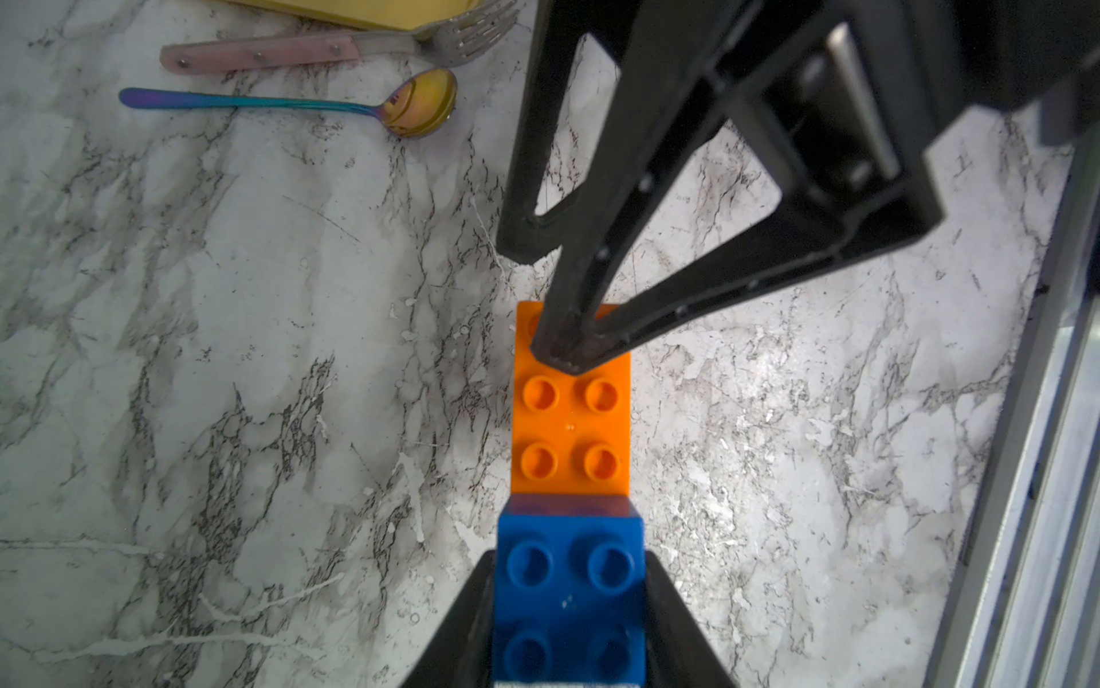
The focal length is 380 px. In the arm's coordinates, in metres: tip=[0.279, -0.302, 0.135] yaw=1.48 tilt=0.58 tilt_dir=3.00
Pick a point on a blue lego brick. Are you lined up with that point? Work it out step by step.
Blue lego brick: at (570, 550)
Going straight down, the gripper lands at: (562, 568)
Error right in the image ≈ 0.001 m
Error up in the image ≈ 0.010 m
Image right, in the arm's axes = (cos(yaw), sin(yaw)) = (cos(1.48), sin(1.48)) = (0.091, 0.996)
Image up, in the arm's axes = (-sin(yaw), cos(yaw)) = (-0.996, 0.091)
Move = error right * image right + error up * image up = 0.001 * (0.091, 0.996) + 0.010 * (-0.996, 0.091) = (-0.010, 0.002) m
Target = tip + move = (0.279, -0.302) + (-0.010, 0.002) = (0.269, -0.300) m
Length of the move = sqrt((-0.010)^2 + 0.002^2) = 0.010 m
Lined up (within 0.02 m)? 0.010 < 0.02, so yes
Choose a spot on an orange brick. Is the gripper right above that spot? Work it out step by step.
Orange brick: at (570, 414)
Going straight down, the gripper lands at: (562, 568)
Error right in the image ≈ 0.002 m
Error up in the image ≈ 0.035 m
Image right, in the arm's axes = (cos(yaw), sin(yaw)) = (cos(1.48), sin(1.48)) = (0.091, 0.996)
Image up, in the arm's axes = (-sin(yaw), cos(yaw)) = (-0.996, 0.091)
Move = error right * image right + error up * image up = 0.002 * (0.091, 0.996) + 0.035 * (-0.996, 0.091) = (-0.035, 0.005) m
Target = tip + move = (0.279, -0.302) + (-0.035, 0.005) = (0.244, -0.297) m
Length of the move = sqrt((-0.035)^2 + 0.005^2) = 0.035 m
Lined up (within 0.02 m)? 0.035 >= 0.02, so no
